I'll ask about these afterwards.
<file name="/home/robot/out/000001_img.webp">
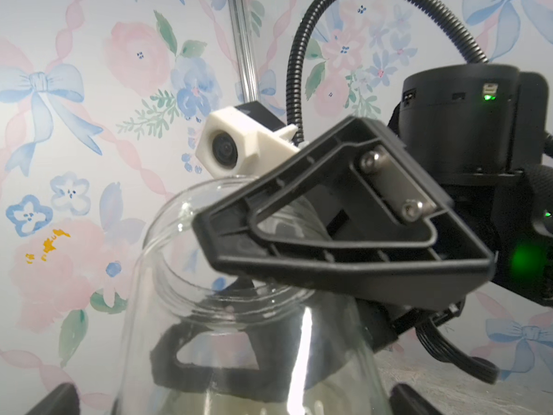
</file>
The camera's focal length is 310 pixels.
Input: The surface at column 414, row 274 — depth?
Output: Depth: 8.1 cm.
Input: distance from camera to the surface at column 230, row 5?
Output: It's roughly 83.0 cm from the lens.
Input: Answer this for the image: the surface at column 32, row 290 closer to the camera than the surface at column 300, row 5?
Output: Yes
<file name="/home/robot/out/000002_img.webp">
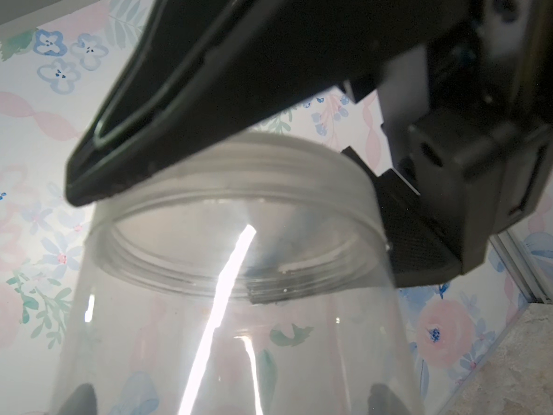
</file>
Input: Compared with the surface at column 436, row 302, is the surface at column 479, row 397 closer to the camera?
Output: Yes
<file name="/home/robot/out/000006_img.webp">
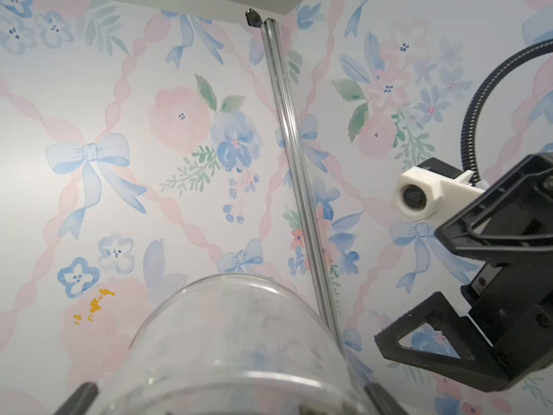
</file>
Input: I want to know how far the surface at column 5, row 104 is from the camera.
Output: Somewhere near 45.2 cm.
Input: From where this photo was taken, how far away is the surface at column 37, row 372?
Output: Around 43.4 cm.
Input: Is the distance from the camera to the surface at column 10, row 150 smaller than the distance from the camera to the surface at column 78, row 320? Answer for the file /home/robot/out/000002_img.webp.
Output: No
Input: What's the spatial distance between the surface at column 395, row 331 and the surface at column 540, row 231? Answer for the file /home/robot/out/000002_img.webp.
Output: Straight line: 79.5 cm.
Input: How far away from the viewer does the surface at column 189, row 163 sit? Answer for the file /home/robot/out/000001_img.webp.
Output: Roughly 72.0 cm.
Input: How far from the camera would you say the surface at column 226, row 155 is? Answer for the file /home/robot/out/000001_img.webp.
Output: 17.8 cm, roughly.
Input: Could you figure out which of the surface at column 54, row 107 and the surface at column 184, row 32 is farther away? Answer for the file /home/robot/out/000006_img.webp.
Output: The surface at column 184, row 32 is more distant.
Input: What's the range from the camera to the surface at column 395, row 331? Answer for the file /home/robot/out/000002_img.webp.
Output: I'd say 7.8 cm.
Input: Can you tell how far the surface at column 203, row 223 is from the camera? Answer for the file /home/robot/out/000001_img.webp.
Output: Estimated at 7.1 cm.
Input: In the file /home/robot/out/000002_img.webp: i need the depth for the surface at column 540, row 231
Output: 70.0 cm or so.
